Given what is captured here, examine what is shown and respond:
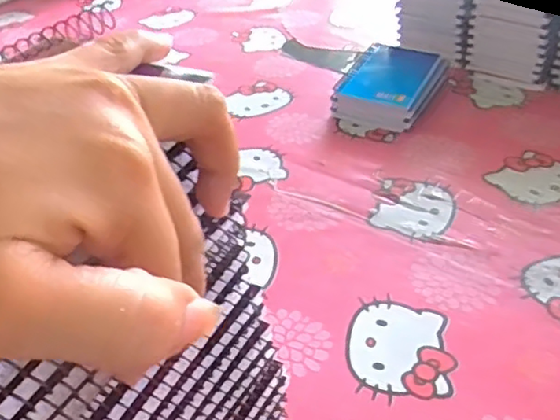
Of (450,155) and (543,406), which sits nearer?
(543,406)

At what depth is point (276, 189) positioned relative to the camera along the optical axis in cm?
59.0

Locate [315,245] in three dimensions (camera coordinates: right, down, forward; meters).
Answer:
(0.030, 0.030, 0.524)

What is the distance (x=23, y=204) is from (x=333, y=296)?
0.370 meters

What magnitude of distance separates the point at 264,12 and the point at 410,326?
0.649 m

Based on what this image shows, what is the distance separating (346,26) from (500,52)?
0.772ft

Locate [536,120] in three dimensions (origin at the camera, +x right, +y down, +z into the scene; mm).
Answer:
(276, -96, 666)

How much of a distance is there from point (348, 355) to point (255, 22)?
622mm

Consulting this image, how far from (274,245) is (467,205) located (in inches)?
6.97

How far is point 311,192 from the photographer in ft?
1.925

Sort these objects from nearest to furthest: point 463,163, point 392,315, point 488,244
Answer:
point 392,315, point 488,244, point 463,163

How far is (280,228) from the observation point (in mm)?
544

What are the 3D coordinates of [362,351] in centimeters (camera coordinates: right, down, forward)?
(5.8, 10.0, 43.6)

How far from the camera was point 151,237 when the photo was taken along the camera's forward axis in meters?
0.158

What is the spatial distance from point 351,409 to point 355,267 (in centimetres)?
13.2

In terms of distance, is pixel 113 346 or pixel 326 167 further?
pixel 326 167

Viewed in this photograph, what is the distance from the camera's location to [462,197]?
56.2 centimetres

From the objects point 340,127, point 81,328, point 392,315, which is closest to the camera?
point 81,328

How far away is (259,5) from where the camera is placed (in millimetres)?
984

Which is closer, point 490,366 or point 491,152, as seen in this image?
point 490,366

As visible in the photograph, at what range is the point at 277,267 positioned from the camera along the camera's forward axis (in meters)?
0.505

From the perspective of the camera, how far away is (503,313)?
45.4cm

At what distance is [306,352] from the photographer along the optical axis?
43.9 centimetres
